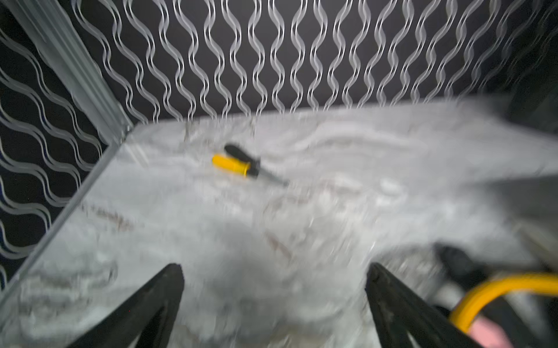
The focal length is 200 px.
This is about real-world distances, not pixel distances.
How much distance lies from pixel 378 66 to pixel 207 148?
0.39 m

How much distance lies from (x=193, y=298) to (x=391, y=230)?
0.759 ft

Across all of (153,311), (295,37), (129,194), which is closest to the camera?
(153,311)

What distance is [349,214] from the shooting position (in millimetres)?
254

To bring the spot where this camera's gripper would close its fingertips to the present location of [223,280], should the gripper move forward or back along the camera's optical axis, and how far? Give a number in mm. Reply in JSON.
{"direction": "forward", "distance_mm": 110}

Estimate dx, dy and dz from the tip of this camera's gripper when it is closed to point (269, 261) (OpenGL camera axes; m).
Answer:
(-0.006, -0.050, -0.122)

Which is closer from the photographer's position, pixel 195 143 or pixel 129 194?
pixel 129 194

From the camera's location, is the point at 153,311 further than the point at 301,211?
No

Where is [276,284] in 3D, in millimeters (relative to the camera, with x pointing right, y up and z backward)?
(2, -115, -201)

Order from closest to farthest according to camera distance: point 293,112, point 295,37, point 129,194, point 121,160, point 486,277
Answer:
point 486,277 < point 129,194 < point 121,160 < point 295,37 < point 293,112

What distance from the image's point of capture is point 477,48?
405mm

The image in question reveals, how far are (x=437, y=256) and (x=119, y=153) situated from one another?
49.5cm

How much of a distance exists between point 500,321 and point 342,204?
0.16 metres

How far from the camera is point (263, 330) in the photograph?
176mm

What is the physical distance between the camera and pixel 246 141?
1.197ft

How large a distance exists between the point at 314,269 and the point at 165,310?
0.528 ft

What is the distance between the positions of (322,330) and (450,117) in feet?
1.49

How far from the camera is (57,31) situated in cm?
32.1

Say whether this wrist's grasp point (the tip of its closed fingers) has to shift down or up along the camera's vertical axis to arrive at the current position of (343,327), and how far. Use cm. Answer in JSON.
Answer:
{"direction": "down", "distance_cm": 8.7}

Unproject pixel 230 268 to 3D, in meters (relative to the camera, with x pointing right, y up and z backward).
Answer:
(-0.049, -0.105, -0.213)

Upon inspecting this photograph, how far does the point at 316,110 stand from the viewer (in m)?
0.43

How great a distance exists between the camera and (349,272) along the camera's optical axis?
206 mm

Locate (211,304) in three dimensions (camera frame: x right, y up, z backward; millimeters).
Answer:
(-62, -128, -191)

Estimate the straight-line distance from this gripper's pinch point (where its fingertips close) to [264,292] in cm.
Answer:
12.3

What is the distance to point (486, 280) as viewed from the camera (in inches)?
7.36

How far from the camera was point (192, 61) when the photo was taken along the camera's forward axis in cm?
39.3
